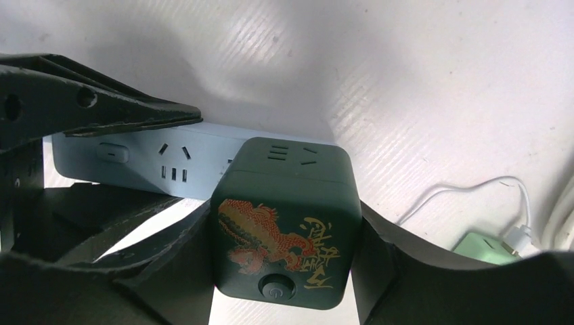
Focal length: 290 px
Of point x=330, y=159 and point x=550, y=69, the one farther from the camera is point x=550, y=69.
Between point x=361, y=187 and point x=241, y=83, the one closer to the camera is point x=241, y=83.
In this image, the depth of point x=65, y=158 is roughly 173 millimeters.
